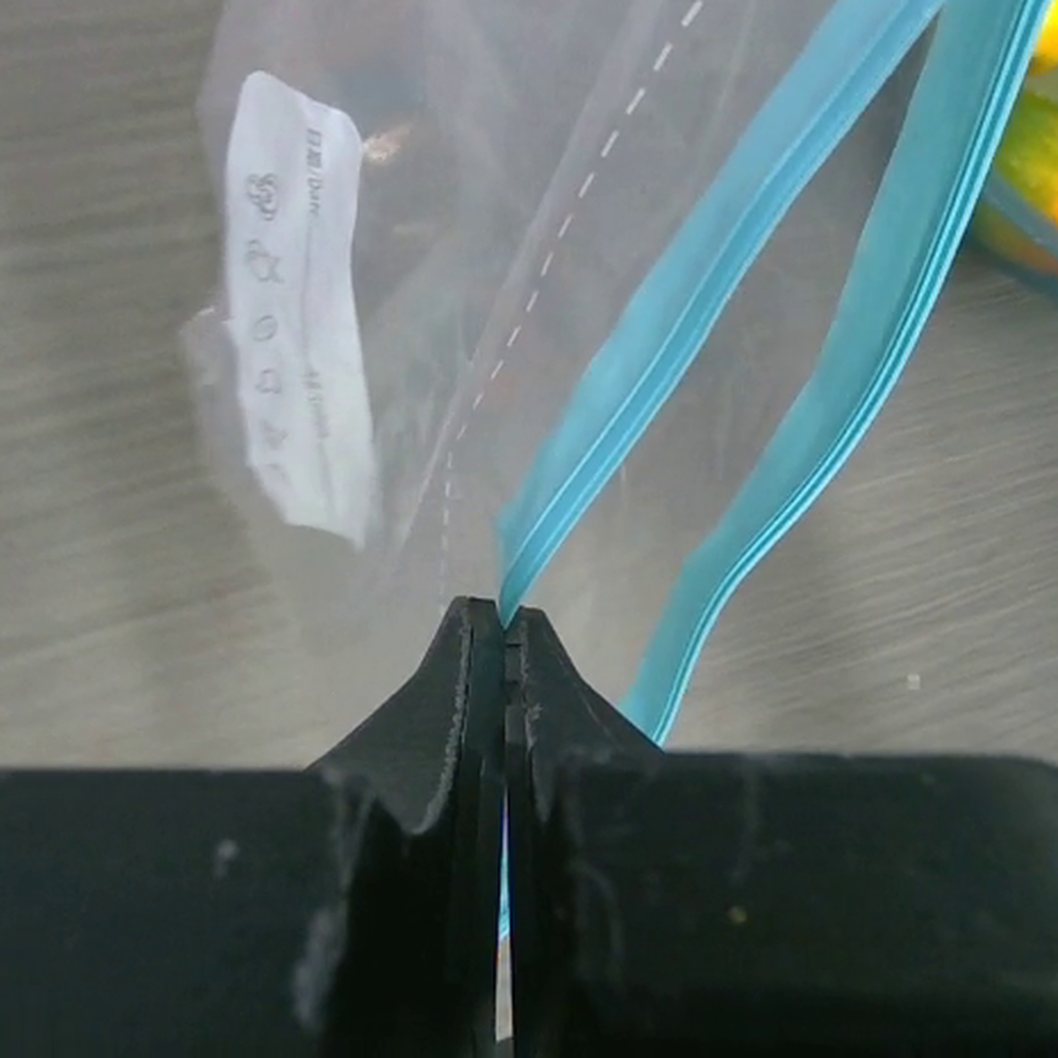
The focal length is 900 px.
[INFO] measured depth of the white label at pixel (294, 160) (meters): 0.36
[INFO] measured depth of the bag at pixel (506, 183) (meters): 0.40
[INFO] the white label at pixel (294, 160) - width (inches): 2
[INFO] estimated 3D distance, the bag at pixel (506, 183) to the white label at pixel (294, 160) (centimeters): 9
